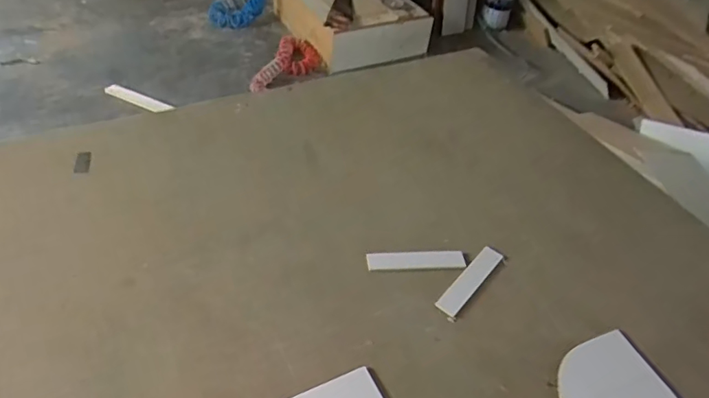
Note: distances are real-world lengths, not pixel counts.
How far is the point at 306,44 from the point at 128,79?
0.859 metres

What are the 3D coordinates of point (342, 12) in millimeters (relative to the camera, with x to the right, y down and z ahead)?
(-55, -864, 2516)

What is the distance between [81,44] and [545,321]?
2414 mm

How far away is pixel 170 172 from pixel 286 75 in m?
1.707

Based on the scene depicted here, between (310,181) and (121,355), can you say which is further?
(310,181)

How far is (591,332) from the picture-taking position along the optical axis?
29.88 inches

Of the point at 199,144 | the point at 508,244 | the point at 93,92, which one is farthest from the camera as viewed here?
the point at 93,92

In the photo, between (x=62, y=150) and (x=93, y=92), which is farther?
(x=93, y=92)

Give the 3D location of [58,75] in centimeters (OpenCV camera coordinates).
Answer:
(-126.7, -53.1, 233.6)

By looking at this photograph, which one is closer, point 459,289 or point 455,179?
point 459,289

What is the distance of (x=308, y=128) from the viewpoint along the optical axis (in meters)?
1.008

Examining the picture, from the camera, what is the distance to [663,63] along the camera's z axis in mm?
2535

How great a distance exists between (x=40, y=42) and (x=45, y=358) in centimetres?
226.7

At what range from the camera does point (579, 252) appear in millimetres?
909

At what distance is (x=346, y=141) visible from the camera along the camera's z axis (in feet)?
3.346

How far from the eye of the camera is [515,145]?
3.470 ft

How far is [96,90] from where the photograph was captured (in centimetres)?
227.5

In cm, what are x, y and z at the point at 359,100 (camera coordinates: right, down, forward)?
(1.1, -20.5, 113.2)

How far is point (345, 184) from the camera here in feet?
3.144

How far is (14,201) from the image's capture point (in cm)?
82.8

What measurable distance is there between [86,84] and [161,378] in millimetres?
2017

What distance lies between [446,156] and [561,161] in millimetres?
212

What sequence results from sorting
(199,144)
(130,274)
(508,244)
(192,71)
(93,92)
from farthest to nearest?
1. (192,71)
2. (93,92)
3. (199,144)
4. (508,244)
5. (130,274)
